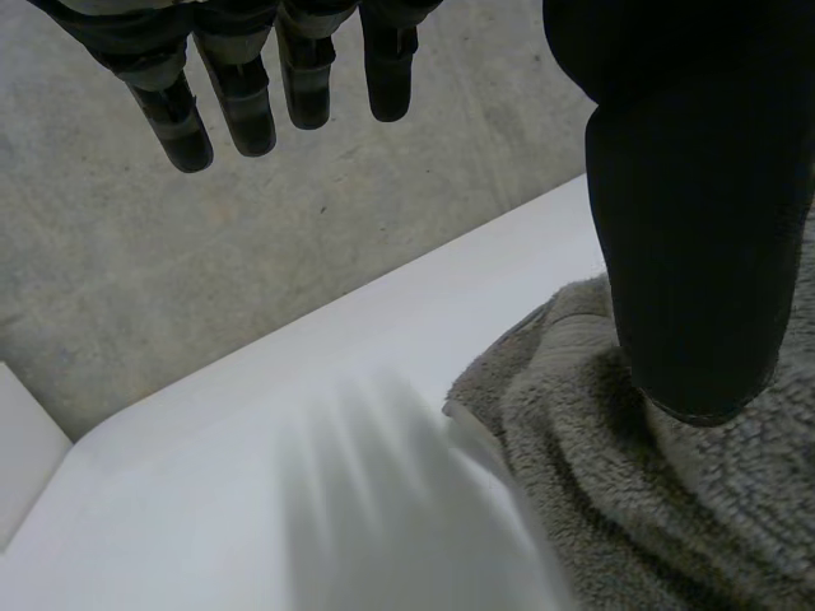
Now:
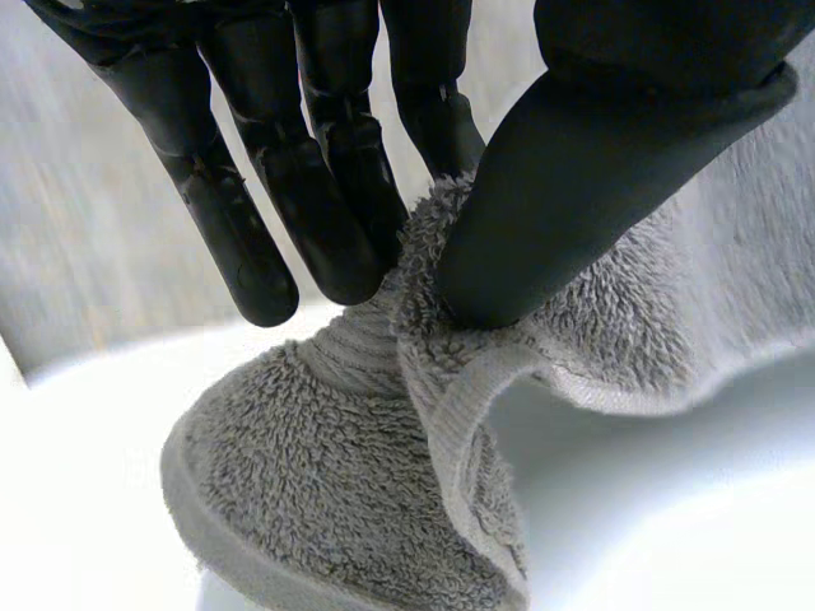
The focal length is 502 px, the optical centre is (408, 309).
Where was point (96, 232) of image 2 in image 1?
[104, 259]
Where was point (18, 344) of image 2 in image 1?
[54, 403]
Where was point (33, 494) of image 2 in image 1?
[103, 543]
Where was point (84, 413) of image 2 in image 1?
[139, 450]
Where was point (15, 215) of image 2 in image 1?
[17, 262]
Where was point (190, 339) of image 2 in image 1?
[232, 352]
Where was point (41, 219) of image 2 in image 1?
[44, 259]
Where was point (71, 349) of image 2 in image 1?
[111, 395]
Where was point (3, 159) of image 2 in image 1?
out of view
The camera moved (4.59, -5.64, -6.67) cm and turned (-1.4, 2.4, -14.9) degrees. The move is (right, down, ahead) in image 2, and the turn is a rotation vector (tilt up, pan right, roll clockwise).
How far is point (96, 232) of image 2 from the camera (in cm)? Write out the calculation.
Match in image 1: (104, 259)
Lens distortion: small
Without the rotation = (104, 259) rotated by (1.4, -2.4, 14.9) degrees = (99, 164)
Shift in y = 164 − 232 = -68 px
Pixels from centre = 164 − 309 = -145 px
Depth = (focal length × move down − pixels from centre × move ahead) / shift = (502 × (-5.64) − (-145) × (-6.67)) / (-68) = (-2831.28 − 967.15) / (-68) = -3798.43 / (-68) = 55.9 cm
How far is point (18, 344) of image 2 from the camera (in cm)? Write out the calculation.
Match in image 1: (54, 403)
Lens distortion: small
Without the rotation = (54, 403) rotated by (1.4, -2.4, 14.9) degrees = (11, 294)
Shift in y = 294 − 344 = -50 px
Pixels from centre = 294 − 309 = -15 px
Depth = (focal length × move down − pixels from centre × move ahead) / shift = (502 × (-5.64) − (-15) × (-6.67)) / (-50) = (-2831.28 − 100.05) / (-50) = -2931.33 / (-50) = 58.6 cm
